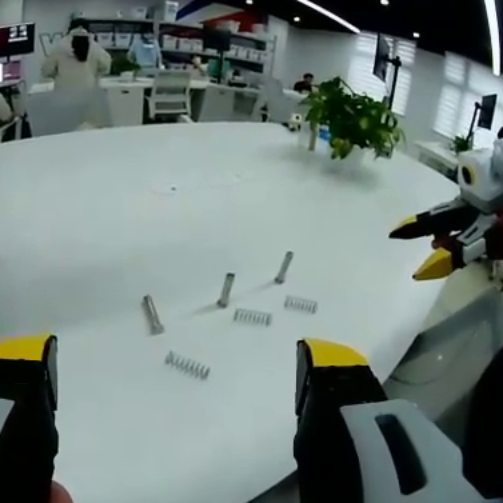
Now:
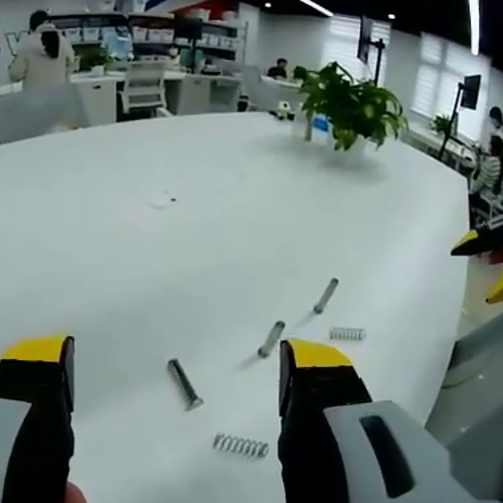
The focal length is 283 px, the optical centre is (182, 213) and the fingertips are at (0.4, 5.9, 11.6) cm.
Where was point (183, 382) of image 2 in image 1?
[152, 314]
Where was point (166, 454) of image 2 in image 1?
[127, 363]
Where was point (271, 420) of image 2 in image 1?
[218, 353]
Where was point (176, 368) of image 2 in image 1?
[148, 304]
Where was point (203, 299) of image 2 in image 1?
[182, 261]
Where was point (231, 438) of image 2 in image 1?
[181, 358]
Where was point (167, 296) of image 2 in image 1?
[153, 256]
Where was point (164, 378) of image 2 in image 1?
[138, 309]
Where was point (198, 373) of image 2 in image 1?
[166, 310]
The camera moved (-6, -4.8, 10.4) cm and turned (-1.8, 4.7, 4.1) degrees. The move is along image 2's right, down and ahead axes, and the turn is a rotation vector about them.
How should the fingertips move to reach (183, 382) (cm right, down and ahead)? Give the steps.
Same point in image 1: (152, 314)
Lens distortion: too large to triangulate
Depth ≈ 25.1 cm
Right of the camera ≈ 0.1 cm
Down from the camera ≈ 17.1 cm
Offset = (right, down, depth) - fingertips = (0.1, 17.1, 25.1) - (0.4, 5.9, 11.6) = (-0.3, 11.2, 13.5) cm
Would closing now pinch that exact spot? no
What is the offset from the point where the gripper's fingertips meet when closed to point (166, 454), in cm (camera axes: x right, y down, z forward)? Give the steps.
Same point in image 1: (127, 363)
Lens distortion: too large to triangulate
Depth ≈ 18.8 cm
Right of the camera ≈ -1.5 cm
Down from the camera ≈ 22.0 cm
Offset = (right, down, depth) - fingertips = (-1.5, 22.0, 18.8) - (0.4, 5.9, 11.6) = (-1.9, 16.1, 7.2) cm
Would closing now pinch that exact spot? no
